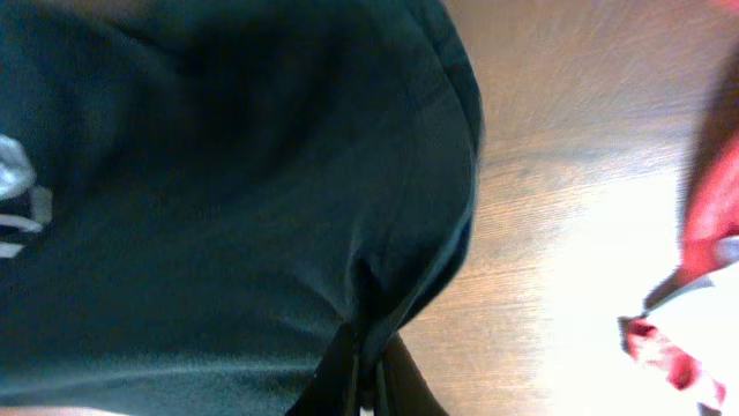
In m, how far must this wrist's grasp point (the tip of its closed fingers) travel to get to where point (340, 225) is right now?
0.148

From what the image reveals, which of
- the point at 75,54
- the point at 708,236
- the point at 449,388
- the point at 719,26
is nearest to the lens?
the point at 719,26

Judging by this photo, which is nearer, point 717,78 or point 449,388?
point 717,78

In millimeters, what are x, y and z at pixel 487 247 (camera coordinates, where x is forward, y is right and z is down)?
(289, 94, 32)

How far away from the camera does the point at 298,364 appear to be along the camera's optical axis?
9.46 inches

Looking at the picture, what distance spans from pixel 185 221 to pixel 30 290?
0.460ft

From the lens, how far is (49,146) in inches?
10.67

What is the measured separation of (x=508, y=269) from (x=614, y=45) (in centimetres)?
16.6

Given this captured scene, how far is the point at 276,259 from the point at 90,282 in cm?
14.7

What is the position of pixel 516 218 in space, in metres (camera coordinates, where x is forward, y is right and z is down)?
(0.277, 0.112, 0.009)

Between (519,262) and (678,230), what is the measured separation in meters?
0.104

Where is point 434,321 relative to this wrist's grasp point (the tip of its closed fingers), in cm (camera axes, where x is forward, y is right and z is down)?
(22.5, 5.9, 6.3)

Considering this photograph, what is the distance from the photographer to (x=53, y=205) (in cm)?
27.8

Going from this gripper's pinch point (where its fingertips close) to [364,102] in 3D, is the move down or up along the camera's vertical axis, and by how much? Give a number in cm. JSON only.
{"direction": "up", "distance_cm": 10.0}

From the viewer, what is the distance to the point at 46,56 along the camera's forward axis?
26.2 centimetres

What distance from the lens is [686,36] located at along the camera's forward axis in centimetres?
22.1

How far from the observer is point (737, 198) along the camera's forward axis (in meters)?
0.228

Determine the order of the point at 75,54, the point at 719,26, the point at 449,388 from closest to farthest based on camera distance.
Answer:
1. the point at 719,26
2. the point at 75,54
3. the point at 449,388

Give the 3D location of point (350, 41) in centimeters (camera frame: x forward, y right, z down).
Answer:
(22.9, -1.0, -10.1)

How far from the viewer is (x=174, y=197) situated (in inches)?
10.09

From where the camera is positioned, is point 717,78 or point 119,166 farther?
point 119,166

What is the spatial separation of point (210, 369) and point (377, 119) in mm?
196

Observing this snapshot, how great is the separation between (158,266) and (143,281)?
17mm

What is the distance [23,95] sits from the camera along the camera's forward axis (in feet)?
0.868

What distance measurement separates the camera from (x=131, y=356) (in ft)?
0.850

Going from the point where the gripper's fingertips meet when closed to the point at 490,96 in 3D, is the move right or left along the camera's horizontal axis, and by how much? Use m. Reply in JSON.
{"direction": "right", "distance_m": 0.086}
